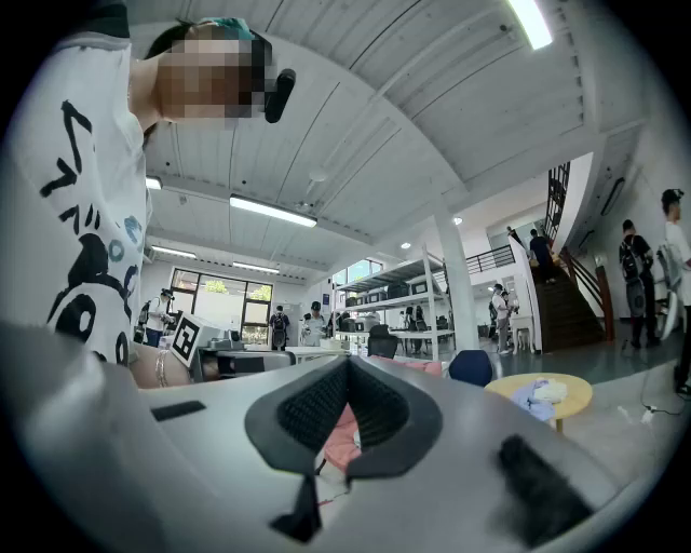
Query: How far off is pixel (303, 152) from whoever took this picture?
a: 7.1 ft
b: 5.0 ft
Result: b
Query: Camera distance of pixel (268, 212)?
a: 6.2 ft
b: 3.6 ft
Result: a
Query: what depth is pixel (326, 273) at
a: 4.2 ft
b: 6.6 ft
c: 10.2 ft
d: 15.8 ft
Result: d
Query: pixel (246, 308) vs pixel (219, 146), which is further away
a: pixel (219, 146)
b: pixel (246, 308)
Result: b
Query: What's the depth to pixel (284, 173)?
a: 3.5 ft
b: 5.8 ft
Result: b
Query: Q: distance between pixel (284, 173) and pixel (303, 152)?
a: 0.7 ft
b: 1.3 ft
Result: b
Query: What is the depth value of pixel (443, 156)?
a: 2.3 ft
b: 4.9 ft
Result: b
